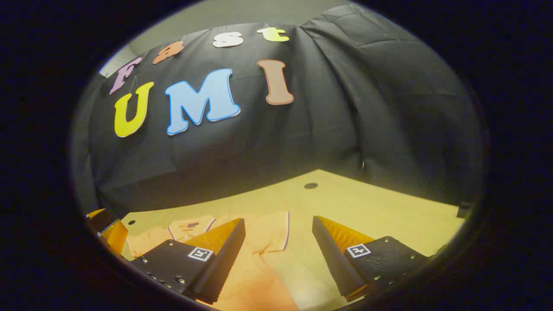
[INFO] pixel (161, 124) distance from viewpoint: 42.3 cm.
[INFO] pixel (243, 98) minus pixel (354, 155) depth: -11.8 cm.
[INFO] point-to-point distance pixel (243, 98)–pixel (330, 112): 42.0 cm.
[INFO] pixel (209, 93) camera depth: 48.0 cm.
